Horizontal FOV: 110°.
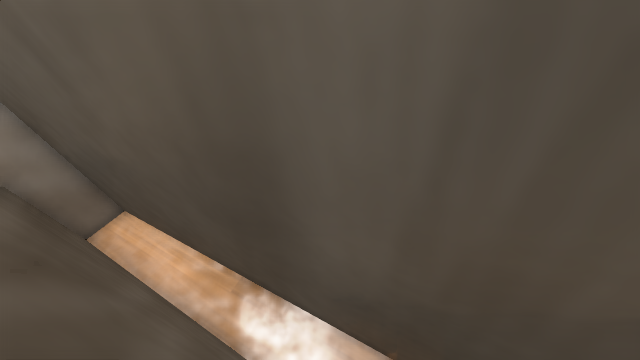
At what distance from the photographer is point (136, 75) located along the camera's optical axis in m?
0.17

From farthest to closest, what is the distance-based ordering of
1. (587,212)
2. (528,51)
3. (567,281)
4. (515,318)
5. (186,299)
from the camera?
(186,299) → (515,318) → (567,281) → (587,212) → (528,51)

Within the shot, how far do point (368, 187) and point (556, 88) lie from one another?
0.09m

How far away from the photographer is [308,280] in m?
0.32

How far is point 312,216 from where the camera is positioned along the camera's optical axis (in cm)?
19.3

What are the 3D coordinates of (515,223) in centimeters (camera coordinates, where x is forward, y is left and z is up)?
(10.7, -9.3, -2.1)

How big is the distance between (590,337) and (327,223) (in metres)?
0.17

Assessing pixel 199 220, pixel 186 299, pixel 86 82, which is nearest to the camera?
pixel 86 82

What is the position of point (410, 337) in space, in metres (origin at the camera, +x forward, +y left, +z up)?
(0.282, -0.113, -0.197)

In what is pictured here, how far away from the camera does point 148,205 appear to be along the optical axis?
1.641 ft

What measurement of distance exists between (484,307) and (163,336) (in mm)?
234

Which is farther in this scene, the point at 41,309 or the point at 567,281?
the point at 567,281

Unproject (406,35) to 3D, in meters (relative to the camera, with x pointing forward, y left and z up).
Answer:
(0.078, -0.030, 0.050)

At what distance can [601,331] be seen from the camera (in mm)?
128

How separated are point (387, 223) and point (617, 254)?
0.321 feet

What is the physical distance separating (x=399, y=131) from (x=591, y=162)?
6.5cm

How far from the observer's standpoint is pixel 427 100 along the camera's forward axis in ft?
0.29

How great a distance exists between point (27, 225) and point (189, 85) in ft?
0.83

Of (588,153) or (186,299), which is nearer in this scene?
(588,153)

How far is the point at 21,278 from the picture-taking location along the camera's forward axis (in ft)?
0.31

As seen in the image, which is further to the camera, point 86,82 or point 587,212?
point 86,82

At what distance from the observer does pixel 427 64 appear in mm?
81

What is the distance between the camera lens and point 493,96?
7.8 centimetres
